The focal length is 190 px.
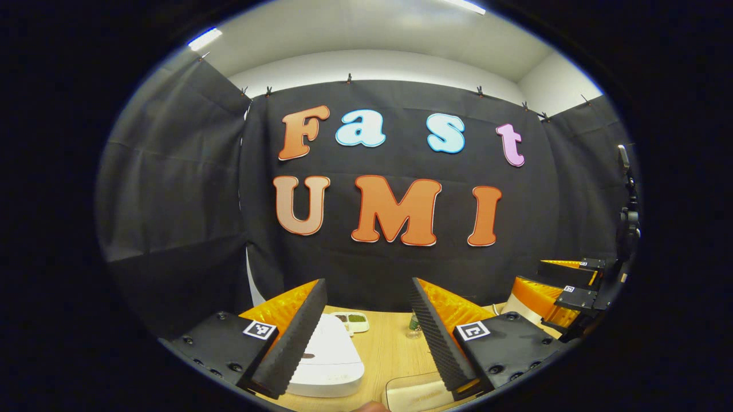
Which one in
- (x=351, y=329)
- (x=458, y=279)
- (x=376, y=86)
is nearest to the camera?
(x=351, y=329)

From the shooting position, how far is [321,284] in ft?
0.456

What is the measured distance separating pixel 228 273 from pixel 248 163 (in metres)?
0.749

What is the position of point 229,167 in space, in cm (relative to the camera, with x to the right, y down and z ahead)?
(-79.5, -27.4, 82.4)

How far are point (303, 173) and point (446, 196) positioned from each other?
684mm

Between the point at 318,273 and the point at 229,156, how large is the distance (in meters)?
0.912

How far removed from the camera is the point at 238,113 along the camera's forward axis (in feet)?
2.782

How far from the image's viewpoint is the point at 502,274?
2.011 ft

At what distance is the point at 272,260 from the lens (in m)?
0.964

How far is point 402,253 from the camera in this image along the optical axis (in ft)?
2.470

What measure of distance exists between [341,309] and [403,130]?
100.4 cm

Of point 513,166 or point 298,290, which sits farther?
point 513,166

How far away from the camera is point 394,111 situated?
765mm

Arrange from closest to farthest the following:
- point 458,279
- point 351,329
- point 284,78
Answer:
point 351,329
point 458,279
point 284,78

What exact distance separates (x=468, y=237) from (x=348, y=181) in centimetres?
59.6

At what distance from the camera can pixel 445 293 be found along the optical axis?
0.359 ft

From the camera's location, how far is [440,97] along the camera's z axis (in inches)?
28.38

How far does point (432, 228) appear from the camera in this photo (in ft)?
2.362

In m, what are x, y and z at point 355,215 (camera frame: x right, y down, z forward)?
(-0.050, 0.033, 0.799)

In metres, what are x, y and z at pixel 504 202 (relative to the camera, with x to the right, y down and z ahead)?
(0.605, -0.030, 0.641)

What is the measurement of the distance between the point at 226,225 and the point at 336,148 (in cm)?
74.4

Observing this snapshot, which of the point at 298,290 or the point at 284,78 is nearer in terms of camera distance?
the point at 298,290

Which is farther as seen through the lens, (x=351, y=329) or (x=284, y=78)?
(x=284, y=78)
